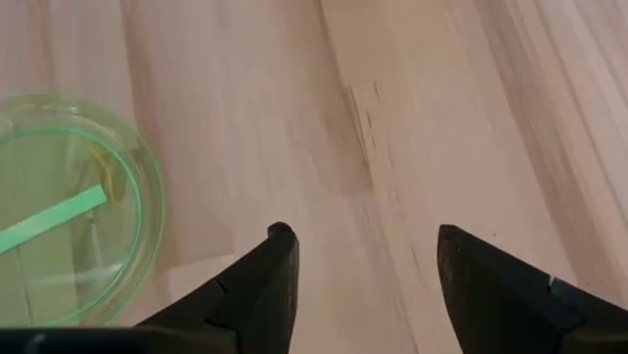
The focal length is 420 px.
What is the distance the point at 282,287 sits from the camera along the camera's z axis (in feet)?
0.27

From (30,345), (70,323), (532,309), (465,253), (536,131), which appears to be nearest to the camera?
(30,345)

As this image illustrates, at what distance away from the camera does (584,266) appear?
0.27m

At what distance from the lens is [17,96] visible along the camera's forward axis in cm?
28.2

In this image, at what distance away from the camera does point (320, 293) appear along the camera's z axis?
258mm

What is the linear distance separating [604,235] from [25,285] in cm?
36.7

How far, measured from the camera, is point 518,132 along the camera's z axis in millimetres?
291

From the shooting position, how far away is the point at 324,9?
308 mm

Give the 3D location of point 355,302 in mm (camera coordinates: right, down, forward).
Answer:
(26, 77, 257)

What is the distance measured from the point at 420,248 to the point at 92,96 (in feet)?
0.78

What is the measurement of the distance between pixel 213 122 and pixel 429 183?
150mm

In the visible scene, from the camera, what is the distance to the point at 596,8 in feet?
1.04

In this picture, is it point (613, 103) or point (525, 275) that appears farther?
point (613, 103)

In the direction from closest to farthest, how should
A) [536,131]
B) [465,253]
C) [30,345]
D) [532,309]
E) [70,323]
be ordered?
[30,345]
[532,309]
[465,253]
[70,323]
[536,131]

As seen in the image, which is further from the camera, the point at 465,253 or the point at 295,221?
the point at 295,221

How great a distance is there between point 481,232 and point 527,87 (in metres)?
0.12

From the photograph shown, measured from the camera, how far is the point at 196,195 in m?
0.27

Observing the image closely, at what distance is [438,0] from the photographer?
12.38 inches

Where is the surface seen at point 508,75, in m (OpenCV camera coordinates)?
(0.144, -0.075, 0.301)

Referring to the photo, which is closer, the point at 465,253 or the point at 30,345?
the point at 30,345

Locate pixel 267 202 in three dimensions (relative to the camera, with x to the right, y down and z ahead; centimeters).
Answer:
(-2.9, 1.6, 27.0)

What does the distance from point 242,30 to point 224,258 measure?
0.16 meters

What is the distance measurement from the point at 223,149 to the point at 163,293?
95 mm
